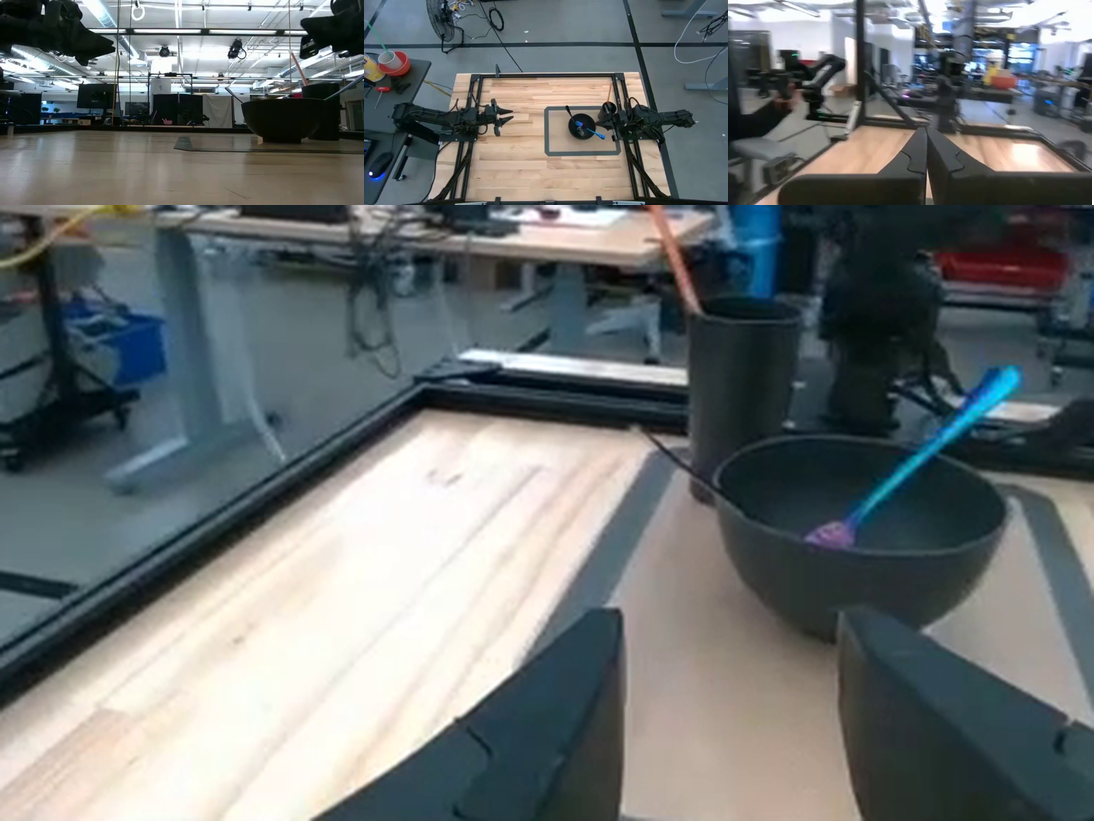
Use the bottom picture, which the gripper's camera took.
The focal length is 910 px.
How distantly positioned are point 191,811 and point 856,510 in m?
0.368

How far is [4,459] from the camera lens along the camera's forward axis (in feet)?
10.011

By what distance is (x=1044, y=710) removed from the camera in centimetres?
7.2

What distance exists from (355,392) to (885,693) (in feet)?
11.680

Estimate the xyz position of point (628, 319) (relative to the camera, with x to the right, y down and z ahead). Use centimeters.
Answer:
(34.7, -80.8, 376.9)

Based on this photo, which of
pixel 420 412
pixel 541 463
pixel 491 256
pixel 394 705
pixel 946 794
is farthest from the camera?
pixel 491 256

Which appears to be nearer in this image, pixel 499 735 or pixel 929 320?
pixel 499 735

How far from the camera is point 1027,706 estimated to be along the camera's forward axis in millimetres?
73

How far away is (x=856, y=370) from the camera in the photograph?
668 millimetres

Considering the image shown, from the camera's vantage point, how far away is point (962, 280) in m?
4.521

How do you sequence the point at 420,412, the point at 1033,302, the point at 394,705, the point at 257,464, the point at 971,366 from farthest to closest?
the point at 1033,302
the point at 971,366
the point at 257,464
the point at 420,412
the point at 394,705

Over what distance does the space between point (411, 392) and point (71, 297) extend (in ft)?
10.128

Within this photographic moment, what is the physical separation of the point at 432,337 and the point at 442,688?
3.427 meters

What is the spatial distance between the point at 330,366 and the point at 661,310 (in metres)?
1.368

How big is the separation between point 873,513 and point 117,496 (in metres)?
2.738

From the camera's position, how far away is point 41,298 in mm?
3043

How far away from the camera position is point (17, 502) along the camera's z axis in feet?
9.206

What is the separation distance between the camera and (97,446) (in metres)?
3.217

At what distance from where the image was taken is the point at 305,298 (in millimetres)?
4775

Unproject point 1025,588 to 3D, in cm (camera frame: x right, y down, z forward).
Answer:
(28.0, 4.5, 50.5)

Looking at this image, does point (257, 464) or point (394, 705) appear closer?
point (394, 705)

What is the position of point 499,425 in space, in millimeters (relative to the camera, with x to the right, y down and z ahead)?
(-37, -72, 762)

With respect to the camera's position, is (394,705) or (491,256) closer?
(394,705)
